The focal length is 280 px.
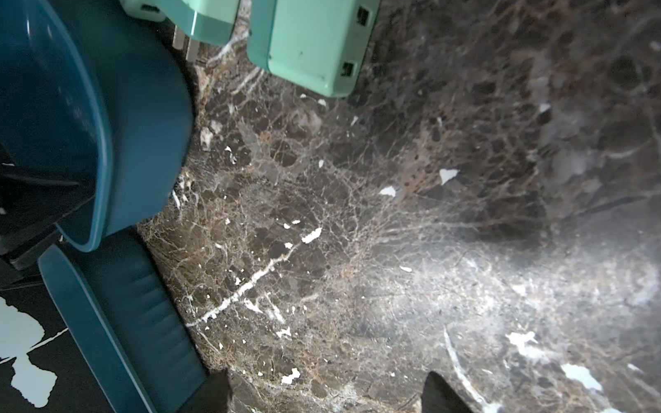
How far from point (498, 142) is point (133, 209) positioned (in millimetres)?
227

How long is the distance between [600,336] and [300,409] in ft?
0.757

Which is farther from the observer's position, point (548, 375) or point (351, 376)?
point (351, 376)

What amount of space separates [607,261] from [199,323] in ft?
1.093

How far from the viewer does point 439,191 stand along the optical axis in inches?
5.11

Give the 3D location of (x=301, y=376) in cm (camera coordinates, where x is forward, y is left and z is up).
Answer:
(23.1, 2.5, -13.6)

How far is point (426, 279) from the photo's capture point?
14.6 cm

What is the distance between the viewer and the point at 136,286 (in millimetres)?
277

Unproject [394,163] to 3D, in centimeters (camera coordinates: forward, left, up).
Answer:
(13.6, -3.1, 1.9)

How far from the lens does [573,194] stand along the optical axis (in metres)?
0.106

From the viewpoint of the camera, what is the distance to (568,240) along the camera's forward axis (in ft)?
0.363

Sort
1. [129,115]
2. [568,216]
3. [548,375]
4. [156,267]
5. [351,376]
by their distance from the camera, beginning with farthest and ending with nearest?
[156,267] > [351,376] > [129,115] > [548,375] > [568,216]

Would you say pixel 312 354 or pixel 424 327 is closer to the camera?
pixel 424 327

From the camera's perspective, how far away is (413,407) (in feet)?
0.582

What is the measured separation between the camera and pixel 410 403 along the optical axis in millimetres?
178

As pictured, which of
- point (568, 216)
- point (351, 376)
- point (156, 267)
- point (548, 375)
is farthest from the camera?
point (156, 267)

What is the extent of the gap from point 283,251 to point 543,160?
0.496ft

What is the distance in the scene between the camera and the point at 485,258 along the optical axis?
0.128 metres

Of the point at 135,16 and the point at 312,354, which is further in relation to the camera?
the point at 312,354

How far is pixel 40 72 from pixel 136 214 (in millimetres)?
198

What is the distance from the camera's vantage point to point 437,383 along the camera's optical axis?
83mm

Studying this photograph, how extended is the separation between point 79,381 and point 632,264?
0.782 meters

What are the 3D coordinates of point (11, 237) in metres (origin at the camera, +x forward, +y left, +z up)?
(0.169, 0.202, -0.018)
